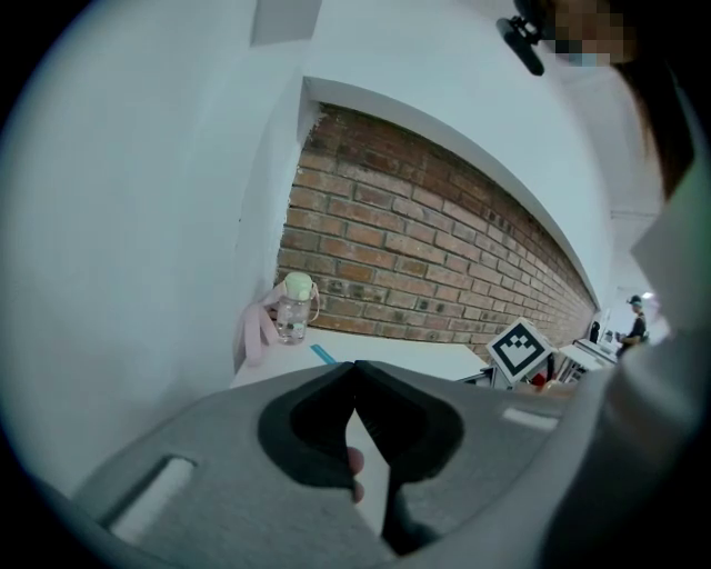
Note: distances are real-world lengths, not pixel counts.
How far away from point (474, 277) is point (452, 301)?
141mm

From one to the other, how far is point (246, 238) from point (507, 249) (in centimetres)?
95.9

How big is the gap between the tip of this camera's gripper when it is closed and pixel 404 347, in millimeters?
509

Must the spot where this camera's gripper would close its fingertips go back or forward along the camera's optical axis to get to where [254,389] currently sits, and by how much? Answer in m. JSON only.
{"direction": "back", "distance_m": 0.047}

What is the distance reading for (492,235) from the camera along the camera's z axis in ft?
1.86

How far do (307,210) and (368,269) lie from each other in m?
0.25

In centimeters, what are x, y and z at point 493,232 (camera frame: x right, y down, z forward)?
(57.7, -21.0, 56.6)

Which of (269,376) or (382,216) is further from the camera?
(382,216)

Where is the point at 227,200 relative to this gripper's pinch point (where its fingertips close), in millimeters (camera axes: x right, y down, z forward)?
(-206, -182, 98)

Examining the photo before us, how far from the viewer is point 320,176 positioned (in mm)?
427

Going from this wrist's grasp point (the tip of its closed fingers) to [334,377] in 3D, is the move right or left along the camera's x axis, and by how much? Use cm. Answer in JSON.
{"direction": "left", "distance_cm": 1.9}

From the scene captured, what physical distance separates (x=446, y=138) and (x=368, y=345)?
2.205ft

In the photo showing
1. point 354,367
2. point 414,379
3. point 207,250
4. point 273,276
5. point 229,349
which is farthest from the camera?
point 273,276

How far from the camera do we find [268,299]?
38.6 centimetres

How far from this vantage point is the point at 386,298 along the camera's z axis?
55.1cm

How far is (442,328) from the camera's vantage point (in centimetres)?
62.8

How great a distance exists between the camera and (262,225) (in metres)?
0.35

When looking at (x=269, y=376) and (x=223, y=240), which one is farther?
(x=269, y=376)

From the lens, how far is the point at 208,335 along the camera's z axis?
0.711ft

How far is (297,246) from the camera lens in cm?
46.5

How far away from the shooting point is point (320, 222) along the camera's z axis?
0.46 metres

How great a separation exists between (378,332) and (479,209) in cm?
61.1

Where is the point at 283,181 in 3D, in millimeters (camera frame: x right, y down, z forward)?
(-187, -269, 385)

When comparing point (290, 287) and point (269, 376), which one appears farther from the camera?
point (290, 287)

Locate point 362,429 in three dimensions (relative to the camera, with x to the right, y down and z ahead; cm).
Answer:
(1.4, 26.6, 24.7)

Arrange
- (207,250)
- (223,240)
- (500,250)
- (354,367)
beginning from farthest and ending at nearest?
(500,250), (223,240), (207,250), (354,367)

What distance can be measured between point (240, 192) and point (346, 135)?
37.4cm
